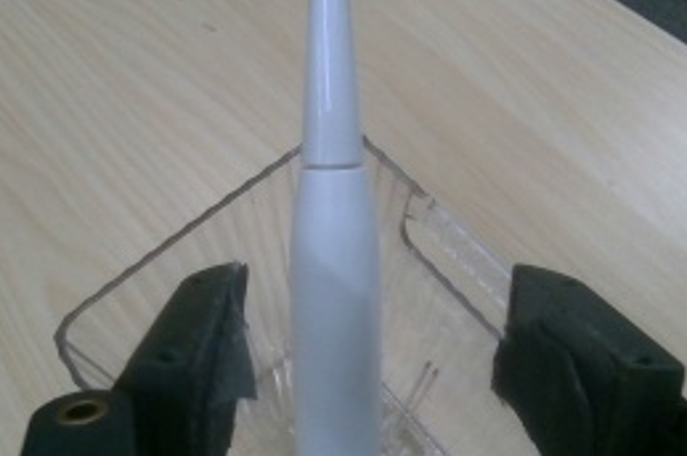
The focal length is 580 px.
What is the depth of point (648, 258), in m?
0.26
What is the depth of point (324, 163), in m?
0.14
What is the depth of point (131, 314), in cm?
14.8
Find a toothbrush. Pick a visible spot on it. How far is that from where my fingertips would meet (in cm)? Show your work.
Where the fingertips would meet: at (368, 301), depth ≈ 11.2 cm
Toothbrush: at (338, 287), depth ≈ 13.7 cm
Ahead = object depth - fingertip depth = 13.7 - 11.2 = 2.5 cm
Right of the fingertips ≈ -0.5 cm
Down from the fingertips ≈ -0.2 cm
Total distance = √(ahead² + right² + down²) = √(2.5² + (-0.5)² + (-0.2)²) = 2.6 cm
